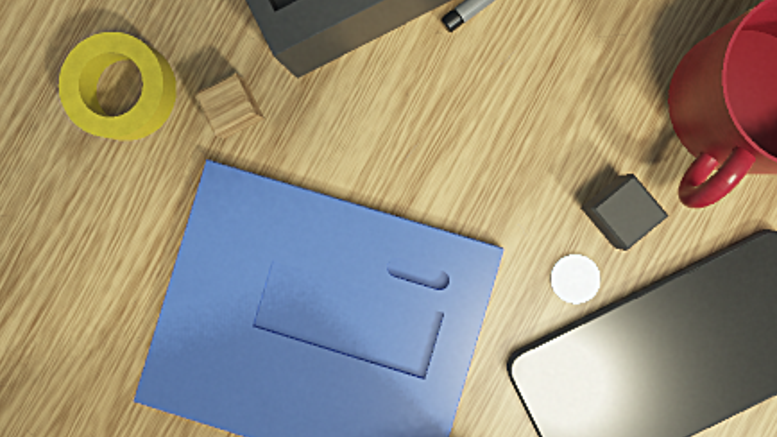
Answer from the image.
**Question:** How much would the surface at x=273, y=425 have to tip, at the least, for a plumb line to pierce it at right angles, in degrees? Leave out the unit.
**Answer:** 0

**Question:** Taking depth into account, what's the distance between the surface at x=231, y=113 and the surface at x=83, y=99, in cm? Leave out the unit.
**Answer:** 7.6

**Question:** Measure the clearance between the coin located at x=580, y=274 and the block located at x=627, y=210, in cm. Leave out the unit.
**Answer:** 1.2

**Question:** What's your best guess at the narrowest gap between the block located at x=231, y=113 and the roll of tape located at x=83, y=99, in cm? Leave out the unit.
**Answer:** 1.6

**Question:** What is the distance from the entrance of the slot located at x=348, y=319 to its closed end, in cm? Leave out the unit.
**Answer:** 0.4

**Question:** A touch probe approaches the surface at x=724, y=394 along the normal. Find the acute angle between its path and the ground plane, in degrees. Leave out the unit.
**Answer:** 90

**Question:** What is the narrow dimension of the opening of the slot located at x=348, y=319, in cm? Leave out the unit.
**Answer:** 3.4

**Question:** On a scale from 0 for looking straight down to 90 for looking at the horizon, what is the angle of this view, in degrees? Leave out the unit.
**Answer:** 3

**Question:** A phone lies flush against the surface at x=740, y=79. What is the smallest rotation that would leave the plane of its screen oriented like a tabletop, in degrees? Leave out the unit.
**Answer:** 0

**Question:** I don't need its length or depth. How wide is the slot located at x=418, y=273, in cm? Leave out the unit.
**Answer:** 1.0

